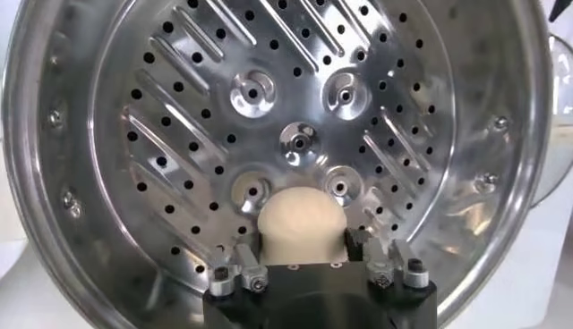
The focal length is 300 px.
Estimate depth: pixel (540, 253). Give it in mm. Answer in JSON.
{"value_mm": 534}
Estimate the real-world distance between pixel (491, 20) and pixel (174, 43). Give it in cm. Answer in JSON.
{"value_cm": 20.8}
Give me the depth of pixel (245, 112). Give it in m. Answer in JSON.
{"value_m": 0.212}
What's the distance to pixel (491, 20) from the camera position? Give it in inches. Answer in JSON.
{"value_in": 7.5}
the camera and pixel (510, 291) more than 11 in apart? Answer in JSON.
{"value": true}
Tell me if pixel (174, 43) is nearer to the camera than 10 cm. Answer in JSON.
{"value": false}
